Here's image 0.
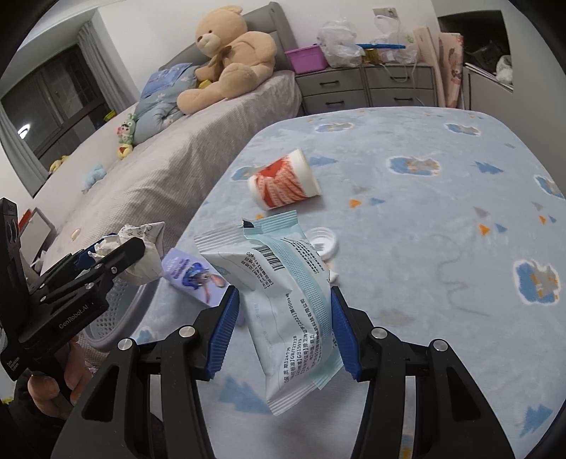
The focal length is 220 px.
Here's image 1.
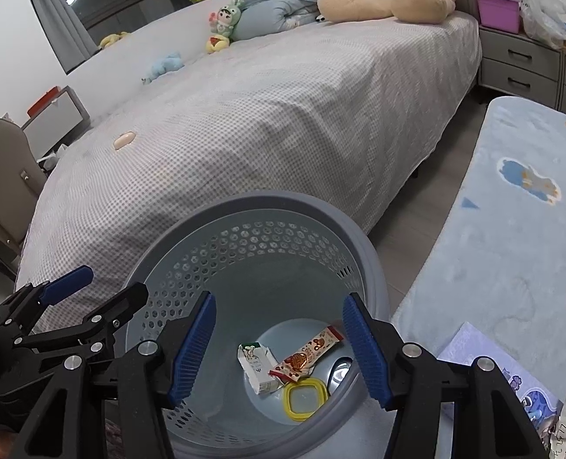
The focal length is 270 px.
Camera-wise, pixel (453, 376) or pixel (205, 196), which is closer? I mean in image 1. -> Pixel (453, 376).
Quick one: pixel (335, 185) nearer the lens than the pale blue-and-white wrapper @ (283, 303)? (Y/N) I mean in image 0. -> N.
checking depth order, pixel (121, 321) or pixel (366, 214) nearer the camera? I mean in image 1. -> Pixel (121, 321).
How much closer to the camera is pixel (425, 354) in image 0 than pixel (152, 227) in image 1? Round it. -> 25 cm.
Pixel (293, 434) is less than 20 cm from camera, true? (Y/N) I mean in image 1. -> Y.
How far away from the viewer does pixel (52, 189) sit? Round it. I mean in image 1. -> ~49 cm.
